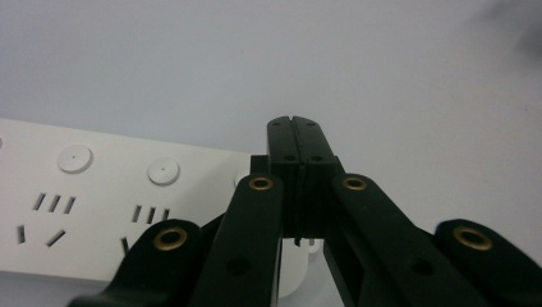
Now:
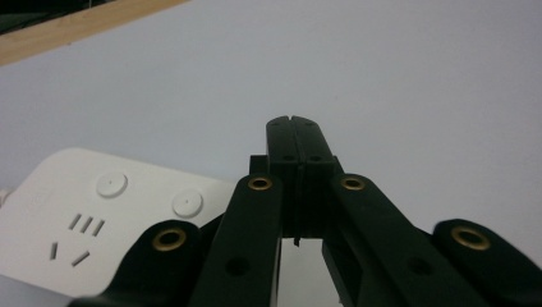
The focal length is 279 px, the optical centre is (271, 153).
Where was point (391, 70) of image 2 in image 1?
[300, 24]
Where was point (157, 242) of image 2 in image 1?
on the gripper
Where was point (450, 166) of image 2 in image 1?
[345, 113]
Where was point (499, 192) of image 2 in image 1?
[382, 133]
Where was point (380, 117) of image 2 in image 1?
[286, 69]
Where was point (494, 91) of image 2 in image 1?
[388, 45]
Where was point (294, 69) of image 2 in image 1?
[202, 21]
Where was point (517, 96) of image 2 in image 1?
[406, 49]
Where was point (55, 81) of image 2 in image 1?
out of view
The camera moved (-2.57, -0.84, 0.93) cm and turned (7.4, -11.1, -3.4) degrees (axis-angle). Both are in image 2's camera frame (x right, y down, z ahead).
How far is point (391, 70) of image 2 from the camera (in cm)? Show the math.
Same point in image 1: (300, 24)
Lens distortion: small
With the camera's turn undone = (300, 24) rotated by (-7.4, 11.1, 3.4) degrees = (360, 65)
Parallax in x = 360 − 391 = -31 px
Pixels from centre = 360 − 271 = 89 px
Depth = (focal length × move right − pixels from centre × move ahead) / parallax = (279 × (-2.57) − 89 × 0.93) / (-31) = (-717.03 − 82.77) / (-31) = -799.8 / (-31) = 25.8 cm
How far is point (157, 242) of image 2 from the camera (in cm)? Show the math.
Same point in image 1: it moves with the camera, so can't triangulate
Depth ≈ 5.9 cm
